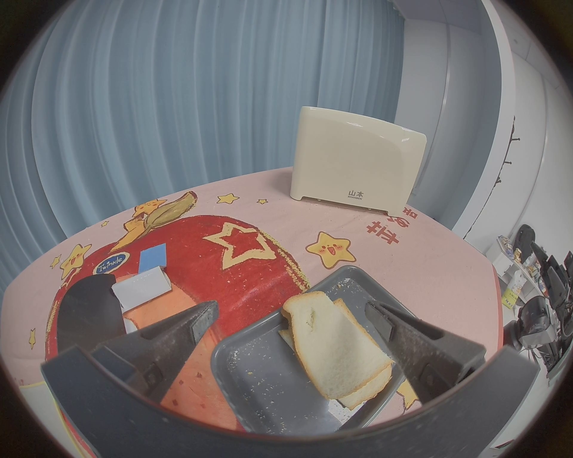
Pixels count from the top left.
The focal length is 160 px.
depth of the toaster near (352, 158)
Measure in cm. Roughly 21.8 cm.
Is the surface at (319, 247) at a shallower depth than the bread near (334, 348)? Nope.
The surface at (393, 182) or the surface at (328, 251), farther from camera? The surface at (393, 182).
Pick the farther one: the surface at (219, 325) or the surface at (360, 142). The surface at (360, 142).
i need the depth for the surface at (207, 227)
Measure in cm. Roughly 20.8 cm.
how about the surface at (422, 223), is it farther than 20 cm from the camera Yep.
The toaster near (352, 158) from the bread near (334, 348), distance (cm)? Roughly 24.3 cm.
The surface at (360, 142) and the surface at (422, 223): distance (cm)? Roughly 21.9 cm.
